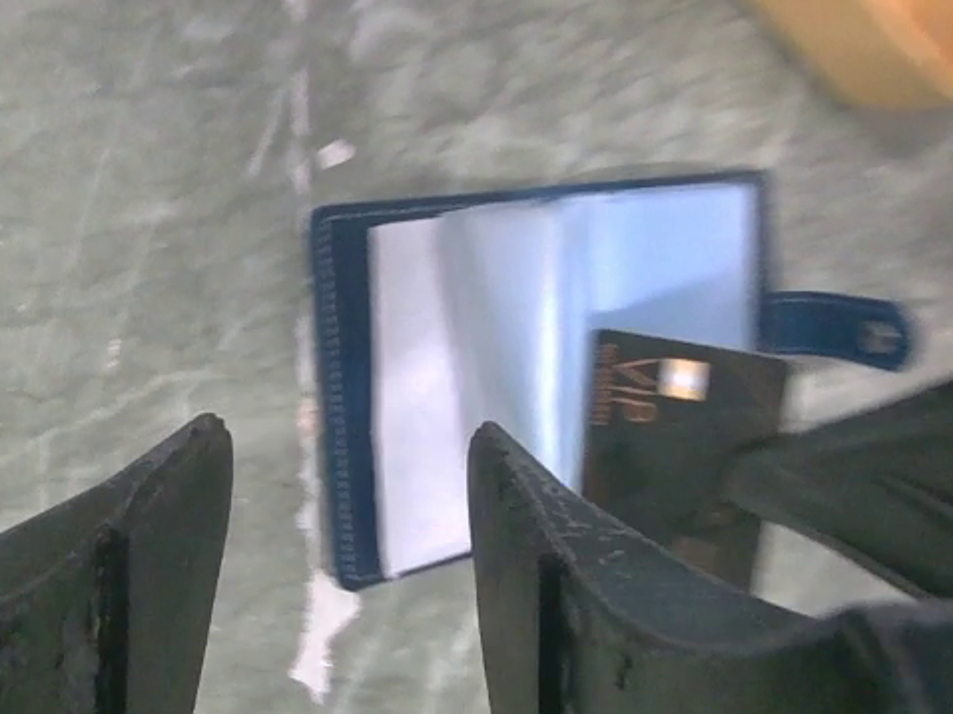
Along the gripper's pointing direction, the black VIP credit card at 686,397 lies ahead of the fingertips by 6 centimetres.
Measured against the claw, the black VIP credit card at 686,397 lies right.
